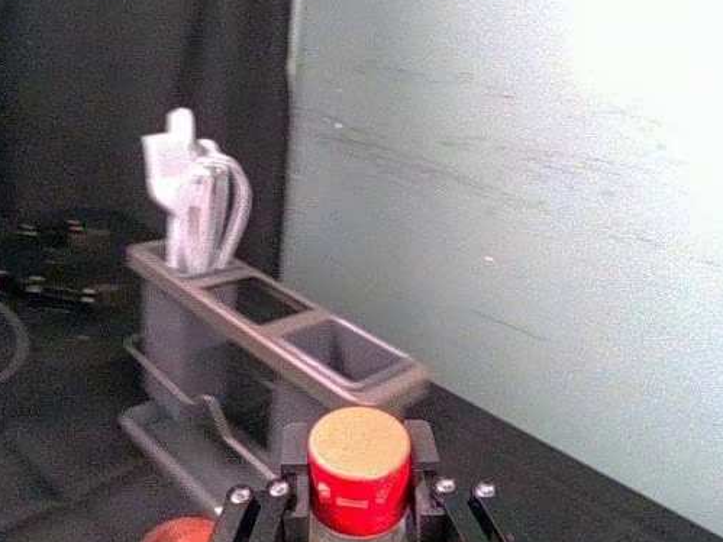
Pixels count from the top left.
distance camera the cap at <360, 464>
Its depth is about 129 mm.
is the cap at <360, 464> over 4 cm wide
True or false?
false
